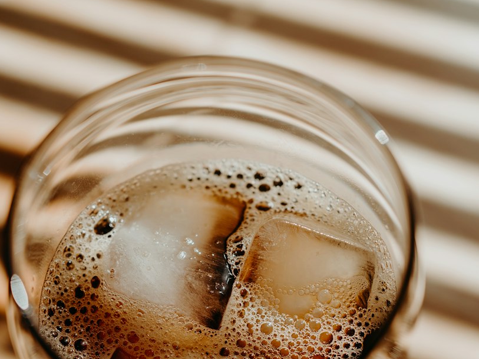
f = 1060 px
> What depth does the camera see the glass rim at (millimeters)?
Around 223 mm.
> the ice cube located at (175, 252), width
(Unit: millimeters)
Around 30 mm.
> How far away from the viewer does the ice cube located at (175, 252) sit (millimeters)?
Around 225 mm.
